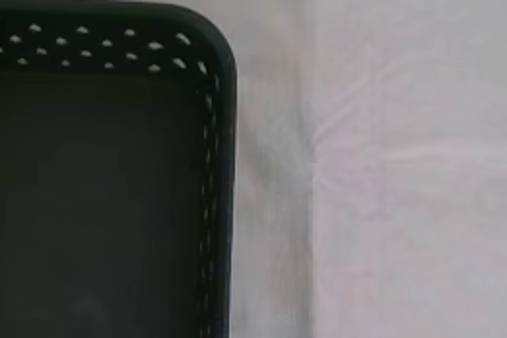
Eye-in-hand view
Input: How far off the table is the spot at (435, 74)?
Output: approximately 0.0 inches
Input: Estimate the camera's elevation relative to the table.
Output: approximately 12.5 inches
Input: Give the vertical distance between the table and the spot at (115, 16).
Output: approximately 2.1 inches
